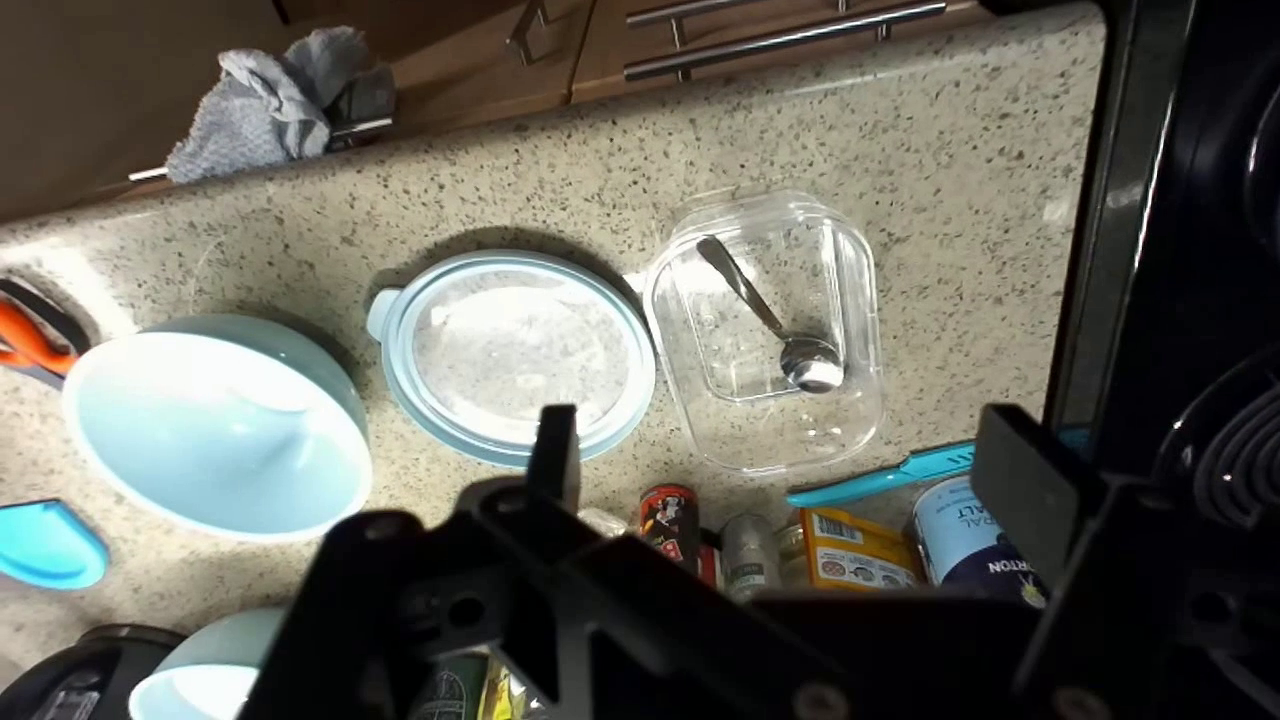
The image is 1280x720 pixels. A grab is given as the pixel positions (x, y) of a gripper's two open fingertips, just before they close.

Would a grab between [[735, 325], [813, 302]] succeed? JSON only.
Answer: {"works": true}

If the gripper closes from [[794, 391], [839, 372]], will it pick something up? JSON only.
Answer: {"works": false, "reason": "finger_hits_object"}

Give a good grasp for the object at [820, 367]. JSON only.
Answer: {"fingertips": [[747, 315], [790, 297]]}

